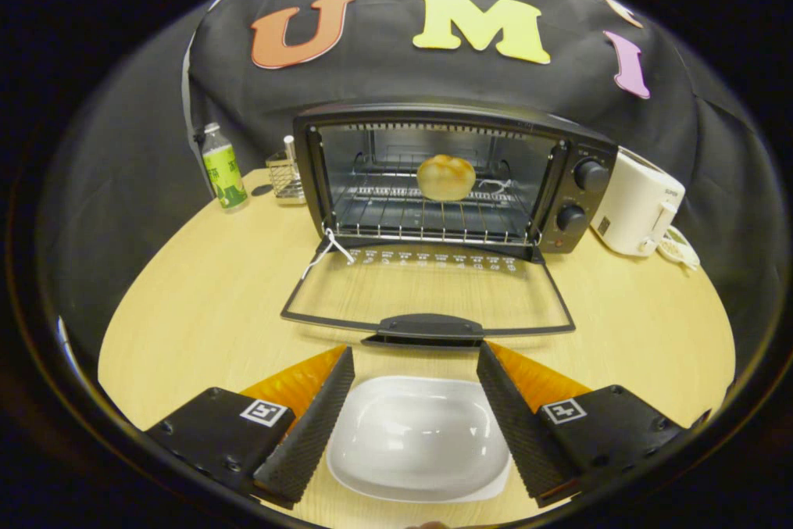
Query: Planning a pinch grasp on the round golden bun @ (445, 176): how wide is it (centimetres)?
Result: I'd put it at 7 centimetres.
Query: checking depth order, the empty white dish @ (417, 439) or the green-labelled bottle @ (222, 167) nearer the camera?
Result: Closer: the empty white dish
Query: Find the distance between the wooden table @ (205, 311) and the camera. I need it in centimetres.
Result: Maybe 23 centimetres.
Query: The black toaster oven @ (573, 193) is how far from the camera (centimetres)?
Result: 23 centimetres.
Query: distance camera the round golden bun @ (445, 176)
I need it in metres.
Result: The round golden bun @ (445, 176) sits about 0.27 metres away.
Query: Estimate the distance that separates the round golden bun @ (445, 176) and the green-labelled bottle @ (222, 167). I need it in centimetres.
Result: Straight line: 38 centimetres.
